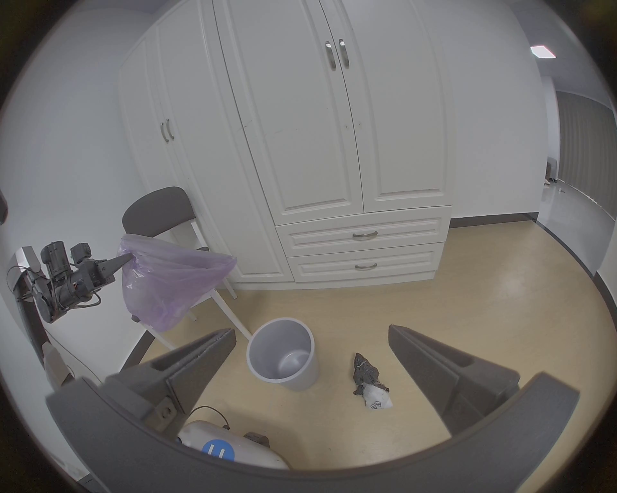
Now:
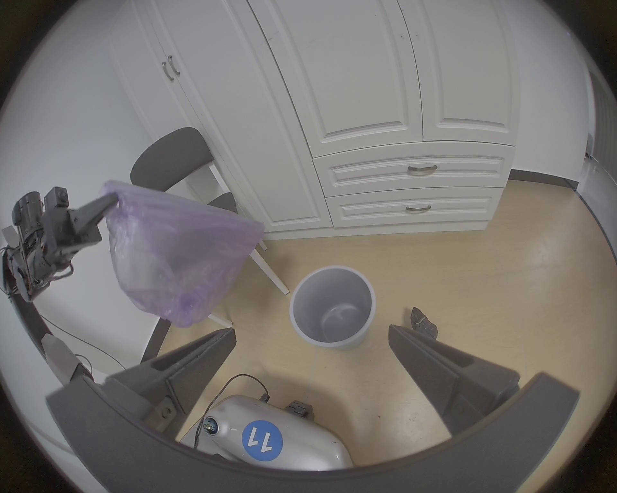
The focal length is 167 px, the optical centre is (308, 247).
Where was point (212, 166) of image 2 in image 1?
[193, 222]
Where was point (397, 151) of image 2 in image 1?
[342, 222]
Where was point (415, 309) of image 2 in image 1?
[357, 354]
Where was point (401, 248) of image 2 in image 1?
[354, 300]
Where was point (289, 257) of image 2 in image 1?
[255, 306]
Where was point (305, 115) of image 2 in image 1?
[269, 192]
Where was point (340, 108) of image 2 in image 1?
[296, 188]
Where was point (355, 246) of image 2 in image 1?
[314, 299]
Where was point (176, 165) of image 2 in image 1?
[163, 218]
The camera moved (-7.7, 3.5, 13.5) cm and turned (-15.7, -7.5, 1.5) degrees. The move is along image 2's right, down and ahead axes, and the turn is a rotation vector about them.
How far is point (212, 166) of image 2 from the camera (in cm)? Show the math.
Same point in image 1: (193, 222)
Lens distortion: too large to triangulate
Estimated depth ~ 63.9 cm
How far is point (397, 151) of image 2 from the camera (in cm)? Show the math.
Same point in image 1: (342, 222)
Lens distortion: too large to triangulate
Estimated depth ~ 48.3 cm
